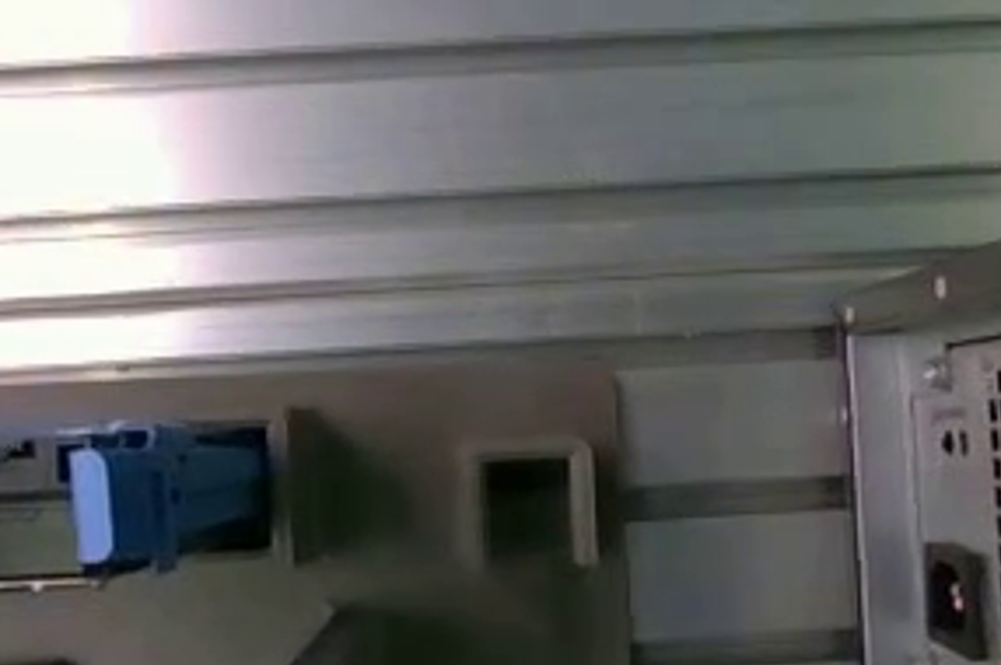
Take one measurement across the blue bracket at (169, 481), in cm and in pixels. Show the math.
Actual size ≈ 2.2 cm
Opposite edges: (166, 428), (175, 560)
Apparent size = √((175 - 166)² + (560 - 428)²) = 132 px
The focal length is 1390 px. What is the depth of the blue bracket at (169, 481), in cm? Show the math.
Distance = focal length · actual size / apparent size = 1390 · 2.2 / 132 = 23.2 cm
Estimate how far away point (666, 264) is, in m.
0.365
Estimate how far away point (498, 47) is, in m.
0.366
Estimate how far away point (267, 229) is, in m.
0.363
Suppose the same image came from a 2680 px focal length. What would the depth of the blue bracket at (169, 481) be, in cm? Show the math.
Distance = focal length · actual size / apparent size = 2680 · 2.2 / 132 = 44.7 cm
